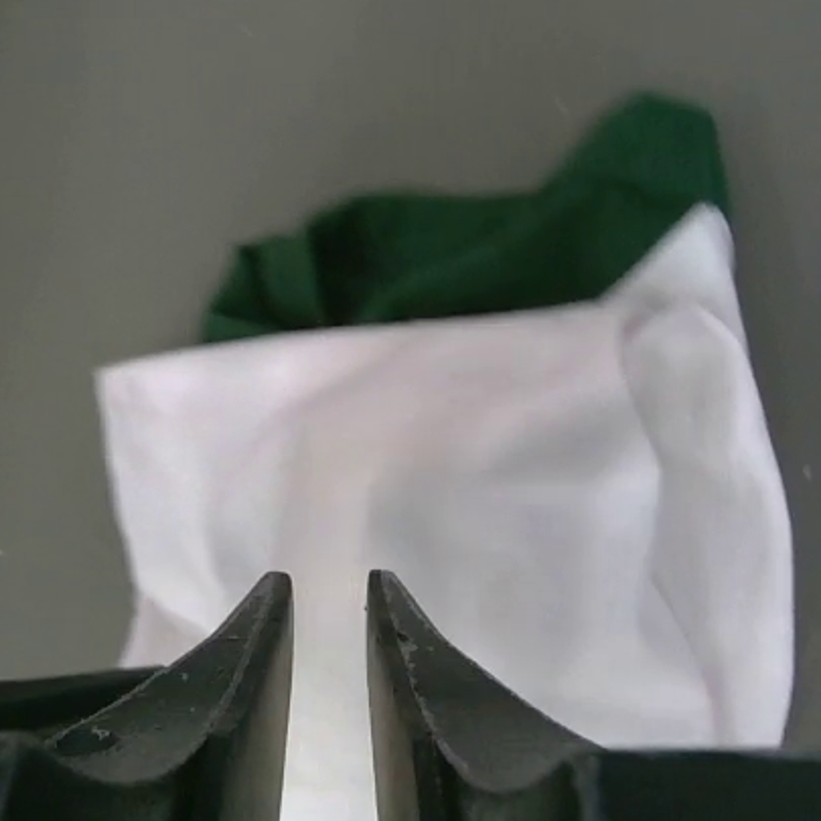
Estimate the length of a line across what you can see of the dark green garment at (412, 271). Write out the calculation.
Real size ~ 14.3 cm
Edges: (221, 340), (720, 160)
Size in pixels = sqrt((720 - 221)**2 + (340 - 160)**2) = 530 px
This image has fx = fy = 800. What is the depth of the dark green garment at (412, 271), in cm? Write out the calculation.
Distance from the camera = focal length * real size / size in pixels = 800 * 14.3 / 530 = 21.6 cm
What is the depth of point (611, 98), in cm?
21.7
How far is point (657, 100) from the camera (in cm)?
19.3
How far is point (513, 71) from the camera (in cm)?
22.7
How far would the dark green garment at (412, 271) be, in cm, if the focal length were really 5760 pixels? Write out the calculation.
Distance from the camera = focal length * real size / size in pixels = 5760 * 14.3 / 530 = 155.4 cm
